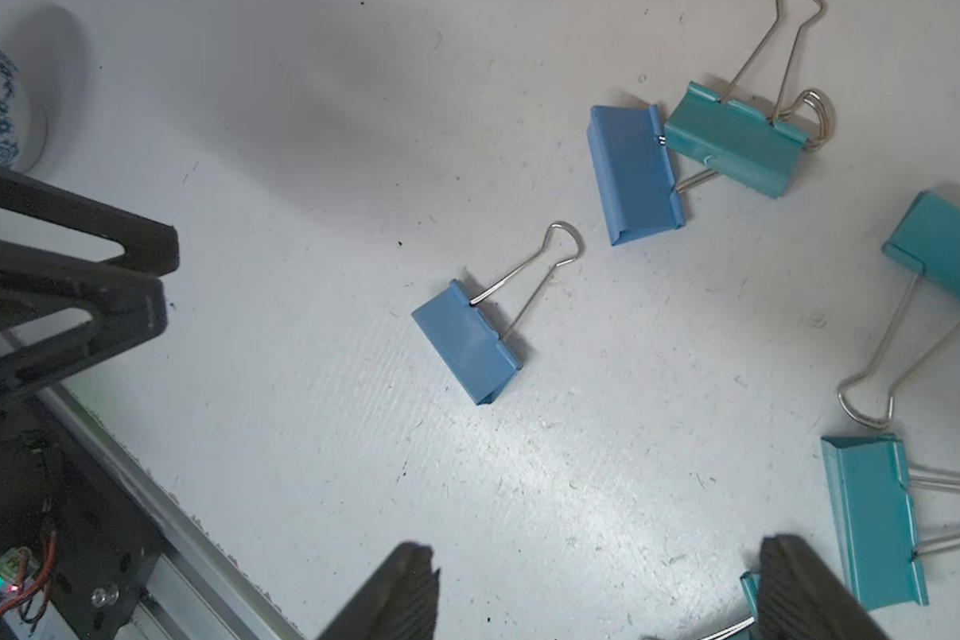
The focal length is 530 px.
Which side would I find the teal clip near 748,146 on relative to my fingers, left or right?
1) right
2) left
Answer:
1
Which side would I find the blue binder clip near 468,342 on relative to my fingers, left or right?
1) left
2) right
Answer:
1
What is the projected distance from the fingertips to the teal clip near 748,146 along the approach direction?
1) 13 centimetres
2) 23 centimetres
Answer:
1
Up or down, and how much, to bring the fingers in line with the teal clip near 748,146 in the wrist camera picture?
1) down 3 centimetres
2) up 3 centimetres
Answer:
2
